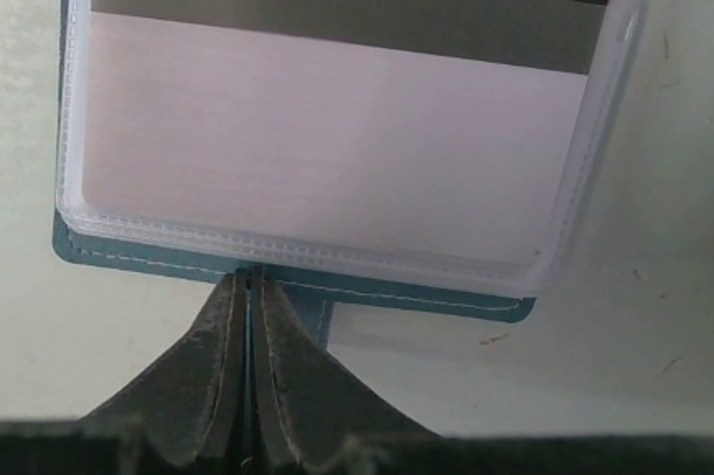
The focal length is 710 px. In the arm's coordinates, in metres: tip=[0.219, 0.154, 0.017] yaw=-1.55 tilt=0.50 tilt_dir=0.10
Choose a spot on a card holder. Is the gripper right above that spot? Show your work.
Card holder: pixel (352, 20)
Where the gripper would land: (247, 267)
Gap right in the picture ~ 0.018 m
Gap up in the picture ~ 0.057 m
Picture right, in the arm's axes = (cos(yaw), sin(yaw)) = (cos(-1.55), sin(-1.55)) = (0.021, -1.000)
Picture up, in the arm's axes = (-sin(yaw), cos(yaw)) = (1.000, 0.021)
Move = gap right * picture right + gap up * picture up = 0.018 * (0.021, -1.000) + 0.057 * (1.000, 0.021) = (0.057, -0.017) m
Goal = tip + move = (0.219, 0.154) + (0.057, -0.017) = (0.276, 0.137) m
Distance to move = sqrt(0.057**2 + (-0.017)**2) = 0.059 m
Lined up (within 0.02 m)? 0.059 >= 0.02, so no
